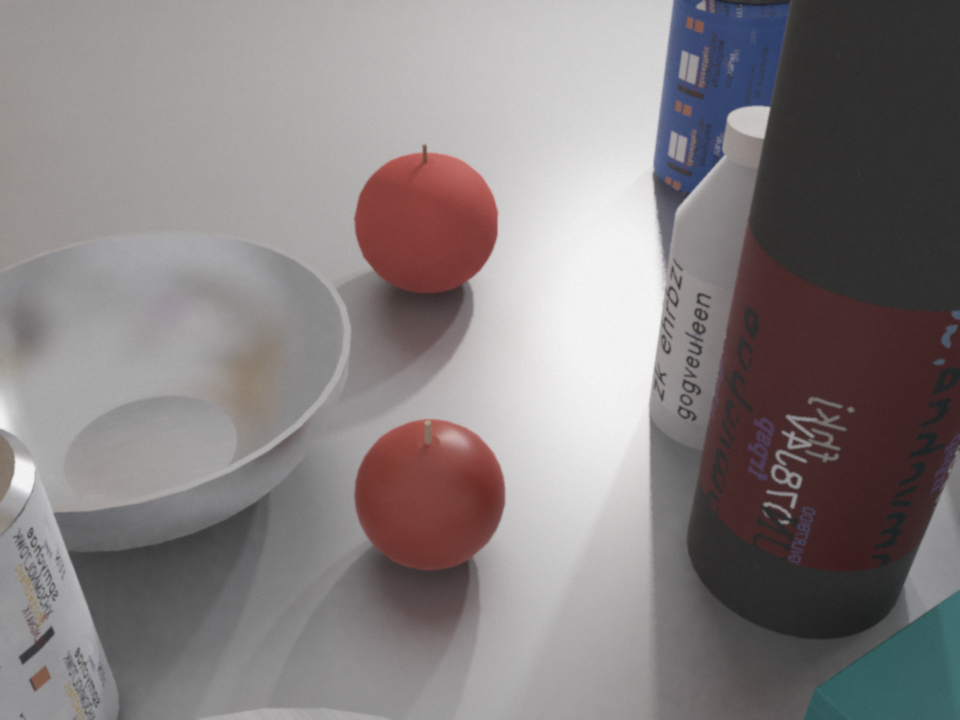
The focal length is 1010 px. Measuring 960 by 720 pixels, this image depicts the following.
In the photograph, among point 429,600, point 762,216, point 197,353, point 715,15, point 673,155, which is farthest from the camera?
point 673,155

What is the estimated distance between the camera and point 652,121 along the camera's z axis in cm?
75.3

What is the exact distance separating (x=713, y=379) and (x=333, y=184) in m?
0.328

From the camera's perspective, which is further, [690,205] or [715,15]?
[715,15]

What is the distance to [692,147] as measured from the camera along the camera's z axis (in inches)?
25.07

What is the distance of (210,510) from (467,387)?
0.165m

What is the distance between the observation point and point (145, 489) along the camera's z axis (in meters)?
0.444

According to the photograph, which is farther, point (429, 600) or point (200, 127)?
point (200, 127)

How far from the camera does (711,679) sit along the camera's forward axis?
0.375m

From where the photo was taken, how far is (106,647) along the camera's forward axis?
1.261 ft

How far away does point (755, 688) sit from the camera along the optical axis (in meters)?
0.372

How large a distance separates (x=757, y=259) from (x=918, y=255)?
0.175 ft

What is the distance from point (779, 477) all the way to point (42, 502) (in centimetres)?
23.8

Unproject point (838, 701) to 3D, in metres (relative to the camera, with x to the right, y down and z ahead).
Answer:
(0.119, 0.113, 0.334)

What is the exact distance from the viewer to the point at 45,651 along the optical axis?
0.994 ft

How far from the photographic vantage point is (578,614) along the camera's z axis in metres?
0.398

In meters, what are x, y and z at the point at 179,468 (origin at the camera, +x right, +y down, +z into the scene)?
(-0.135, 0.049, 0.455)

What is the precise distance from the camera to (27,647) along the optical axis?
29.6 centimetres

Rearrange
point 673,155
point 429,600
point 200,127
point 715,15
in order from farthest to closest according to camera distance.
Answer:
point 200,127, point 673,155, point 715,15, point 429,600

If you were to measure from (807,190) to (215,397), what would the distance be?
308mm

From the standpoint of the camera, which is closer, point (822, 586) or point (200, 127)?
point (822, 586)

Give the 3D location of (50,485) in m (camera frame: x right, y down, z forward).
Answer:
(-0.189, 0.055, 0.444)

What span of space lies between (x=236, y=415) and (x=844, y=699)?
29.3 cm
